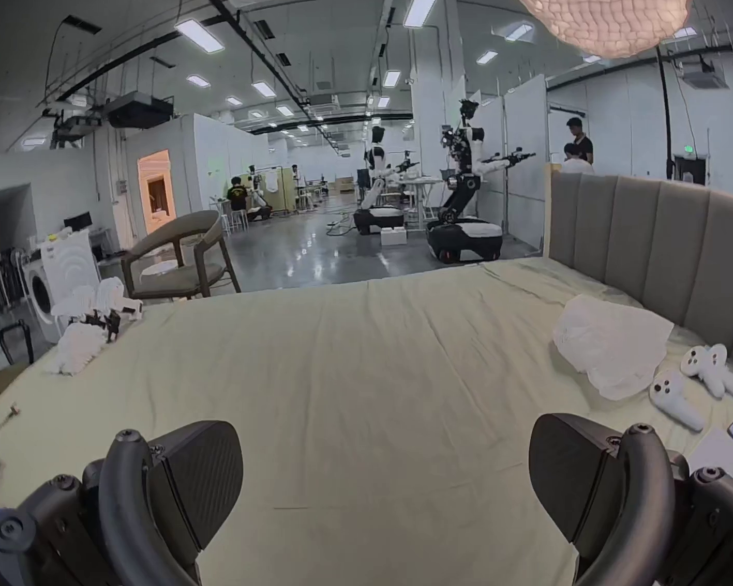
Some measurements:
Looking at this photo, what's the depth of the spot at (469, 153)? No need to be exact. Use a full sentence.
The z-distance from the camera to the spot at (469, 153) is 2.28 metres.
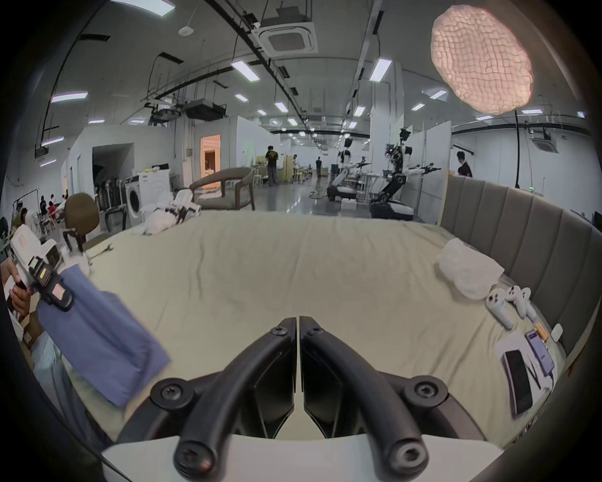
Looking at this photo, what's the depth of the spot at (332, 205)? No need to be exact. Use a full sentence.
The z-distance from the camera to the spot at (332, 205) is 3.81 metres.
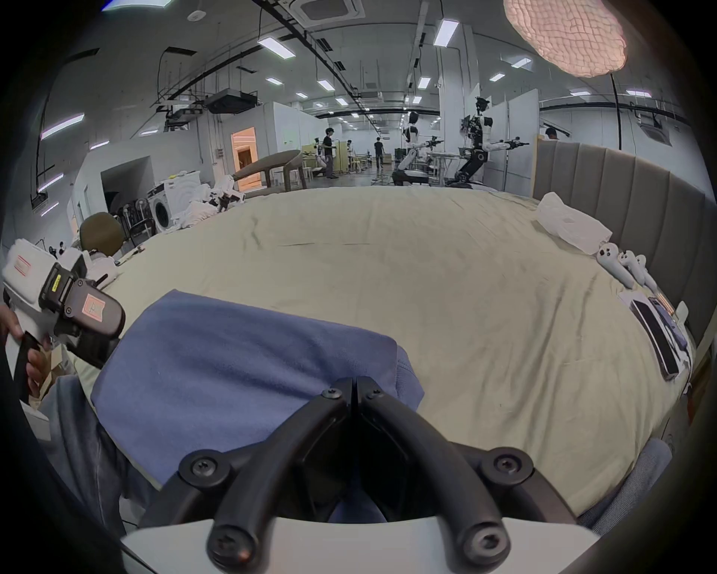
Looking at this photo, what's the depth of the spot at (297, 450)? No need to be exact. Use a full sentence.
The z-distance from the camera to the spot at (297, 450) is 0.05 metres.
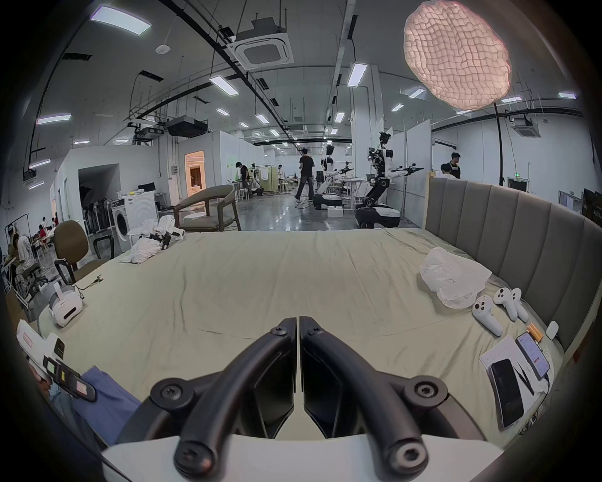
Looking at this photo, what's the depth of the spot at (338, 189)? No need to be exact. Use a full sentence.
The z-distance from the camera to the spot at (338, 189) is 4.32 metres.
